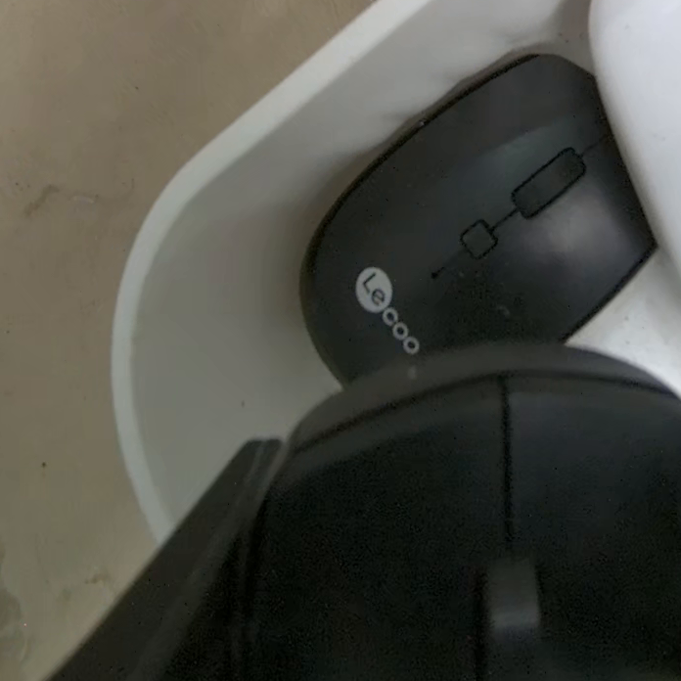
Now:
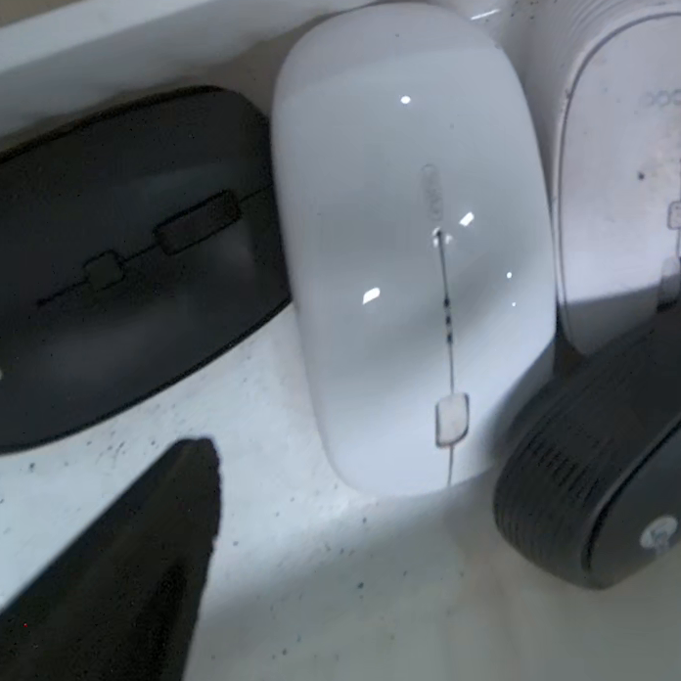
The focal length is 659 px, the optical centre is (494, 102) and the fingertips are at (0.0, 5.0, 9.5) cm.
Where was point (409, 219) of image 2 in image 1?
out of view
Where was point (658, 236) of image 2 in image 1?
out of view
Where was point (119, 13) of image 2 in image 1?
out of view
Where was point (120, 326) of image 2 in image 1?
[503, 290]
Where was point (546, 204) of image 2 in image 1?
out of view
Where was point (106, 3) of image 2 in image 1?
out of view
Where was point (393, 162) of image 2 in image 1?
out of view
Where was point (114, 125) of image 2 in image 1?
[458, 107]
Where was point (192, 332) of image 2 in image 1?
[567, 289]
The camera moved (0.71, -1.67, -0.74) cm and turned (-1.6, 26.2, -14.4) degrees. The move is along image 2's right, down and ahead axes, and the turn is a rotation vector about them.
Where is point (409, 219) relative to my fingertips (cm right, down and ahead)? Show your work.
In image 1: out of view, so can't triangulate
Estimated depth ≈ 12.8 cm
Right of the camera ≈ -1.7 cm
Down from the camera ≈ 2.1 cm
From the fingertips = (right, down, depth) - fingertips = (-1.7, 2.1, 12.8) - (0.0, 5.0, 9.5) = (-1.7, -2.9, 3.3) cm
Between the fingers? no
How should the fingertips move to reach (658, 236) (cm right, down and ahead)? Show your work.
In image 1: out of view, so can't triangulate
Estimated depth ≈ 15.1 cm
Right of the camera ≈ 3.8 cm
Down from the camera ≈ 2.9 cm
From the fingertips = (right, down, depth) - fingertips = (3.8, 2.9, 15.1) - (0.0, 5.0, 9.5) = (3.8, -2.1, 5.6) cm
Between the fingers? no
